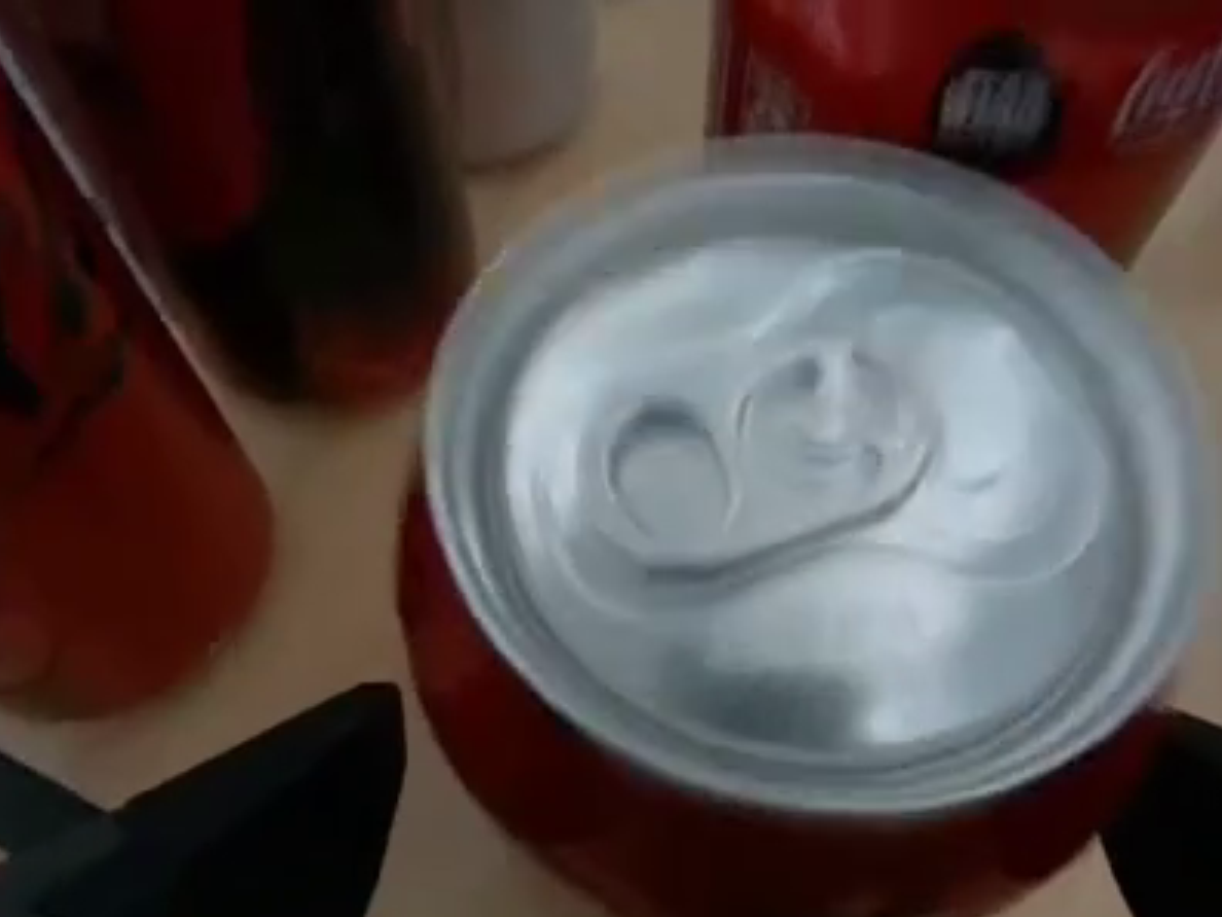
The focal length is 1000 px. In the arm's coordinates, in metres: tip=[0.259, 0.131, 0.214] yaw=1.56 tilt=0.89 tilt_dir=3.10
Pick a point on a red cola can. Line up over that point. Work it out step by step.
Red cola can: at (810, 535)
Where the gripper would land: (753, 739)
Offset right in the image ≈ 0.001 m
Offset up in the image ≈ 0.003 m
Image right, in the arm's axes = (cos(yaw), sin(yaw)) = (cos(1.56), sin(1.56)) = (0.011, 1.000)
Image up, in the arm's axes = (-sin(yaw), cos(yaw)) = (-1.000, 0.011)
Move = offset right × image right + offset up × image up = 0.001 × (0.011, 1.000) + 0.003 × (-1.000, 0.011) = (-0.003, 0.001) m
New position = tip + move = (0.259, 0.131) + (-0.003, 0.001) = (0.256, 0.132) m
Distance to move = √((-0.003)² + 0.001²) = 0.003 m
Lined up already (within 0.02 m)? 0.003 < 0.02, so yes
